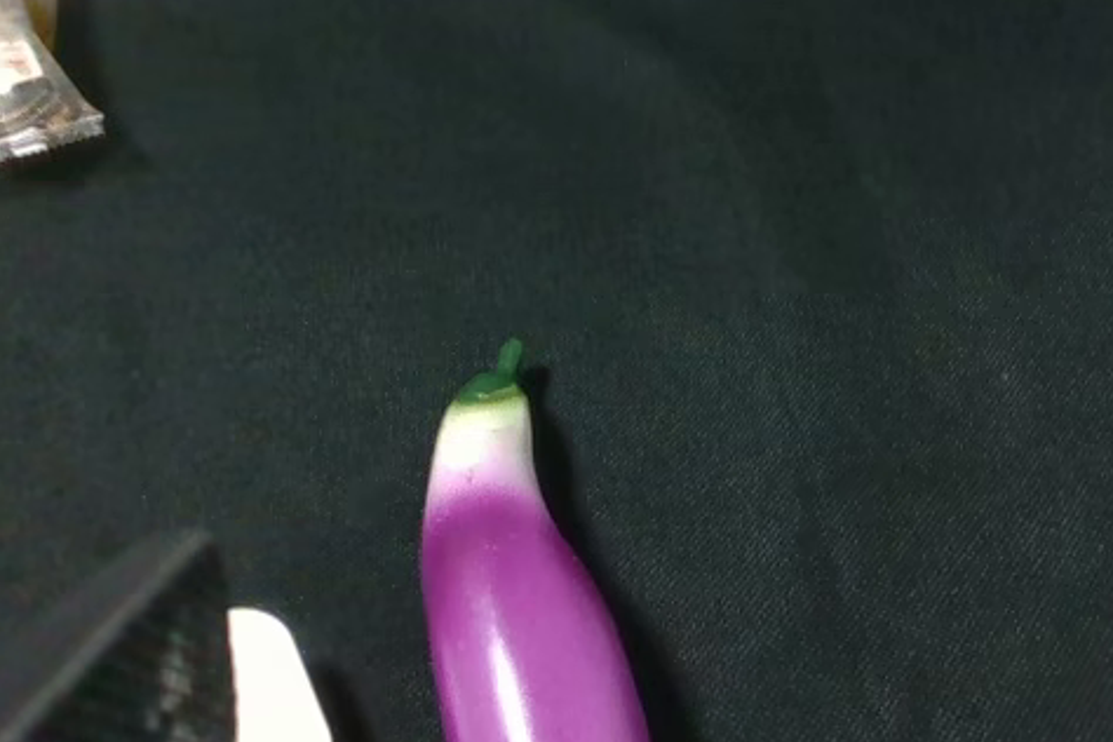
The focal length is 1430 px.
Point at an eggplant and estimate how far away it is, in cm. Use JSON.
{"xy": [531, 630], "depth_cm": 37.6}
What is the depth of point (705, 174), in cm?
55.3
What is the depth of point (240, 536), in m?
0.438
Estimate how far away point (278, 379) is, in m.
0.479
